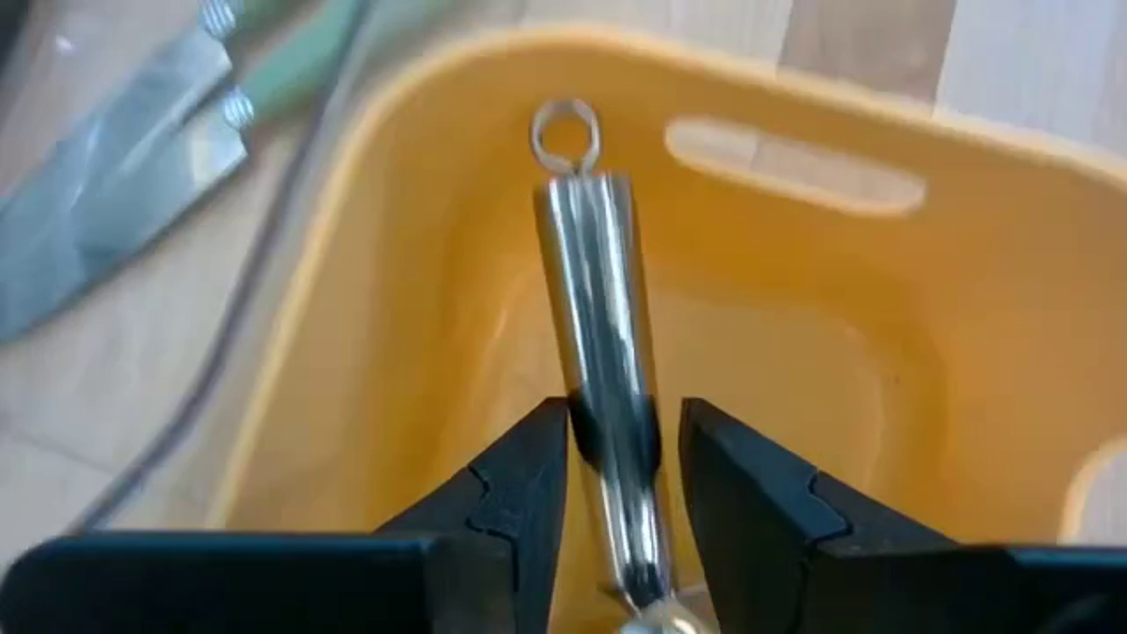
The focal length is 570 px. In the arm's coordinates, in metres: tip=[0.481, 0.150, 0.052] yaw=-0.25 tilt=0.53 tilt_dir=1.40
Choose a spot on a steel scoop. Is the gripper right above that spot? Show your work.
Steel scoop: at (596, 289)
Going straight down, the gripper lands at: (621, 421)
Offset right in the image ≈ -0.004 m
Offset up in the image ≈ 0.022 m
Image right, in the arm's axes = (cos(yaw), sin(yaw)) = (cos(-0.25), sin(-0.25)) = (0.969, -0.247)
Image up, in the arm's axes = (-sin(yaw), cos(yaw)) = (0.247, 0.969)
Move = offset right * image right + offset up * image up = -0.004 * (0.969, -0.247) + 0.022 * (0.247, 0.969) = (0.002, 0.022) m
New position = tip + move = (0.481, 0.150) + (0.002, 0.022) = (0.483, 0.172) m
Length of the move = sqrt(0.002^2 + 0.022^2) = 0.022 m
Lined up (within 0.02 m)? 0.022 >= 0.02, so no
